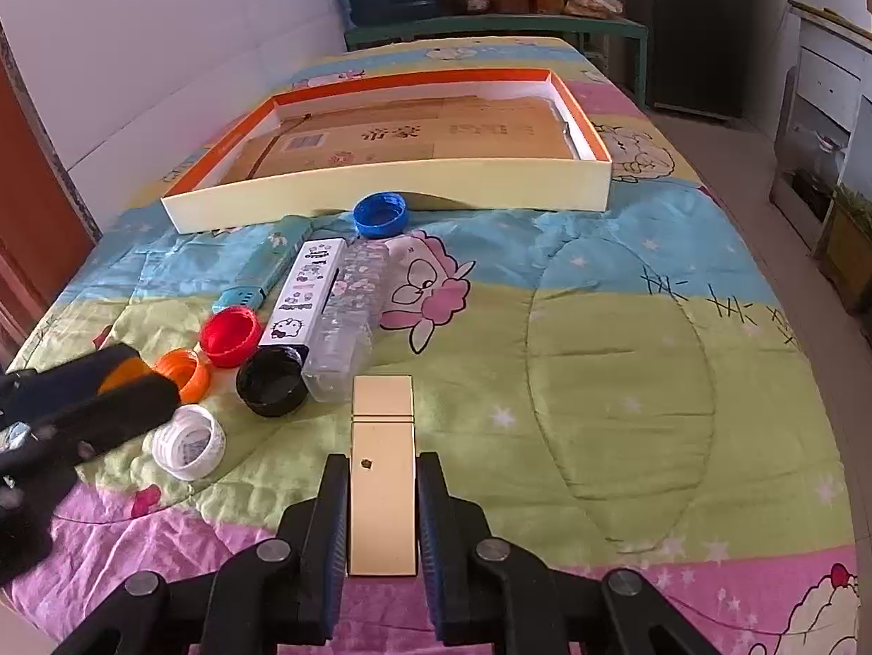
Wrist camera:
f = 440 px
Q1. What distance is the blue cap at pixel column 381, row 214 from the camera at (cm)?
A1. 24.7

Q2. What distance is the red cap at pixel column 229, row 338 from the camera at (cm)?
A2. 20.3

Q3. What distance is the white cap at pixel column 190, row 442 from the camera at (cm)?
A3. 16.8

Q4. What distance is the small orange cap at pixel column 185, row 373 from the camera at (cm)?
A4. 19.0

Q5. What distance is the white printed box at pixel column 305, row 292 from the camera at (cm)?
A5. 20.4

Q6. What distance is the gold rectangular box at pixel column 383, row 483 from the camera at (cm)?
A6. 11.2

